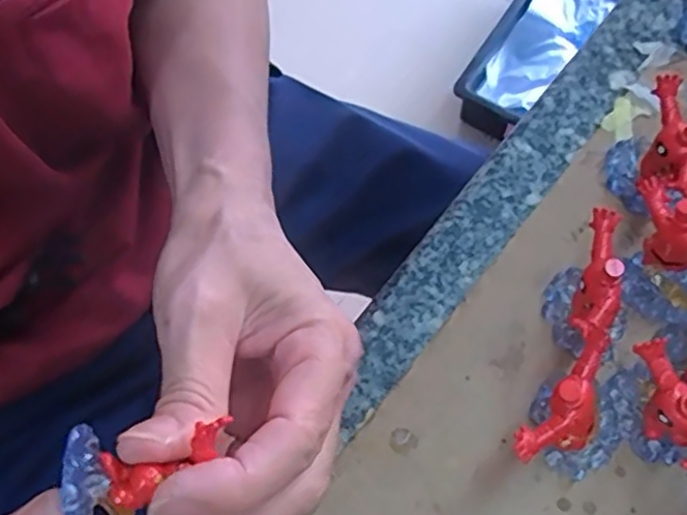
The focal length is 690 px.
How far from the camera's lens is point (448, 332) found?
28.0cm

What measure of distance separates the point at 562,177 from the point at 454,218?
2.14 inches

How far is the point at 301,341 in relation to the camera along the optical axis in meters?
0.205

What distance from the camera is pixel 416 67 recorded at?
1.369 m

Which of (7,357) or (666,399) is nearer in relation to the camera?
(666,399)

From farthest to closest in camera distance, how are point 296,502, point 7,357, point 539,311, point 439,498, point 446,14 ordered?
point 446,14
point 7,357
point 539,311
point 439,498
point 296,502

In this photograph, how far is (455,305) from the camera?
0.288 metres

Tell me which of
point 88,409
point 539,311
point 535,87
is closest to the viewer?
point 539,311

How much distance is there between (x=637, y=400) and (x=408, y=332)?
0.092m

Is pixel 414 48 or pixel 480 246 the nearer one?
pixel 480 246

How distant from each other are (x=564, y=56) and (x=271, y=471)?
43.94 inches

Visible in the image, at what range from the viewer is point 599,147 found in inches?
12.42

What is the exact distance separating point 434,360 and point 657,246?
0.096m

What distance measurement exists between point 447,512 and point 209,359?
0.367 ft

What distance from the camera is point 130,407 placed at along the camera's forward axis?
16.16 inches

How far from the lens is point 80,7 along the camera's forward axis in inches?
9.46

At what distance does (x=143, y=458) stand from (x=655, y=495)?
19.0 centimetres

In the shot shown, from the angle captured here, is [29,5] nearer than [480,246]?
Yes

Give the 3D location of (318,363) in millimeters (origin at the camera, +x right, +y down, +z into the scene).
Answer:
(-7, 31, 198)

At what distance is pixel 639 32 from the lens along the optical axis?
1.139 ft

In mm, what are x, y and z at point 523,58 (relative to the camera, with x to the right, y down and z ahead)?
(304, -337, 1164)

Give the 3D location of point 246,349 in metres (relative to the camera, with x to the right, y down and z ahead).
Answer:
(-0.030, 0.028, 0.214)

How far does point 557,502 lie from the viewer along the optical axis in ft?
0.834
